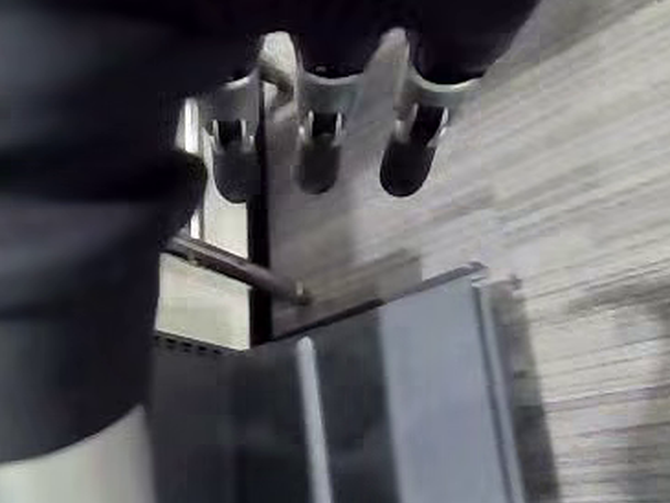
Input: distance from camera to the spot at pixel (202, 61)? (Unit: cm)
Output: Around 6.5 cm.
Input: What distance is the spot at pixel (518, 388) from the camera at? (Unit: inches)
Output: Around 24.6 in.
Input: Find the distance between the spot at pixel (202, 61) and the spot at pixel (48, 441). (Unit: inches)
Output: Around 2.6 in.
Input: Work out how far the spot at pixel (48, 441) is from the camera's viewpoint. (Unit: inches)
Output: Around 3.4 in.
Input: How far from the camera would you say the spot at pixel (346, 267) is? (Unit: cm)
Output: Around 80.2 cm.
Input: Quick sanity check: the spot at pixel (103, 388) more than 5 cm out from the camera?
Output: Yep.
